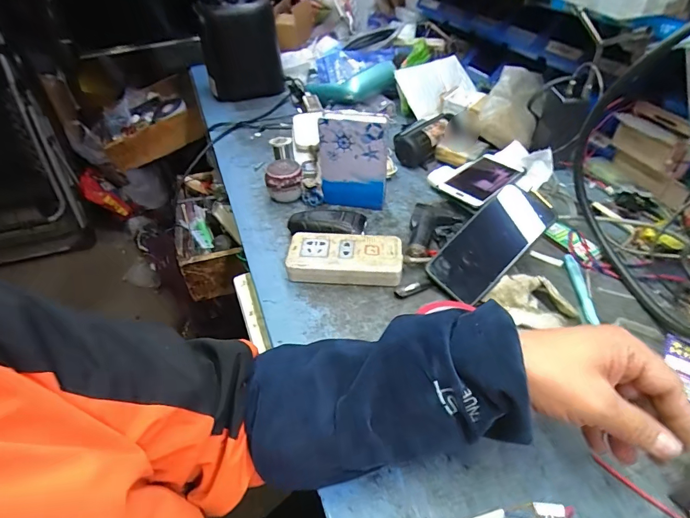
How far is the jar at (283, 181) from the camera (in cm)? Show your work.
Endpoints: (284, 159), (284, 203)
Actual span: about 7.3 cm
Span in pixels = 203 - 159 = 44 px
Focal length: about 400 px
Depth = focal length * actual span / span in pixels = 400 * 7.3 / 44 = 66.4 cm
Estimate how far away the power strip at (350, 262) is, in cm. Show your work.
Endpoints: (285, 256), (403, 262)
Actual span: about 15.7 cm
Span in pixels = sqrt((403 - 285)^2 + (262 - 256)^2) = 118 px
Depth = focal length * actual span / span in pixels = 400 * 15.7 / 118 = 53.2 cm
